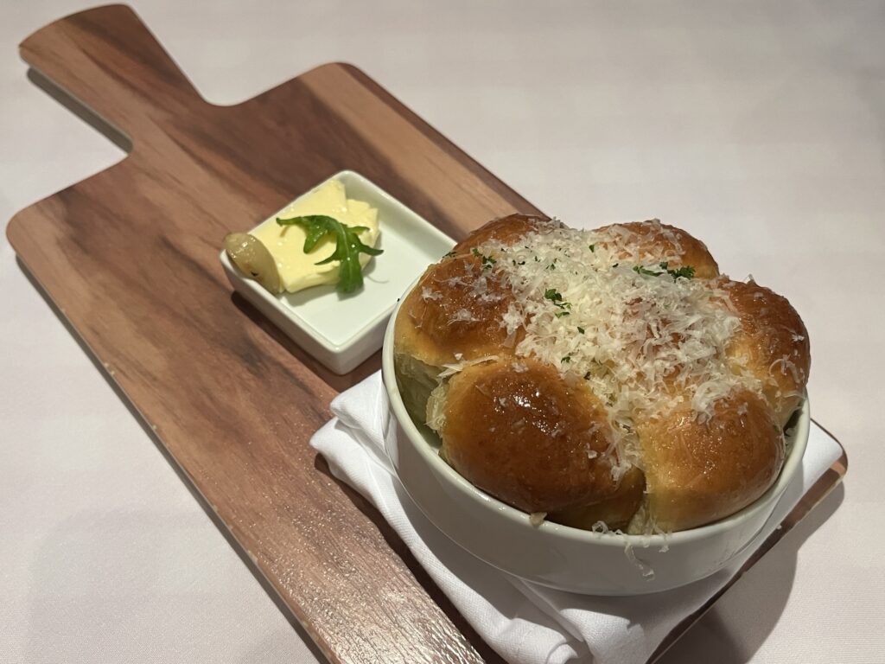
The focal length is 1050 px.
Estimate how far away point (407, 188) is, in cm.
49.6
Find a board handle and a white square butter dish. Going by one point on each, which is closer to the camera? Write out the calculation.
Board handle: at (112, 68), depth ≈ 54.1 cm
White square butter dish: at (359, 309), depth ≈ 45.4 cm
Compare the depths: 45.4 < 54.1
Closer to the camera: white square butter dish
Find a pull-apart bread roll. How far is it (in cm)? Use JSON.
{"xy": [602, 374], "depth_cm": 31.5}
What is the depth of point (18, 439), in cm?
42.6
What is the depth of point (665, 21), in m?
0.639
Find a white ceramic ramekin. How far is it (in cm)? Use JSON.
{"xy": [566, 542], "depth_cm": 30.1}
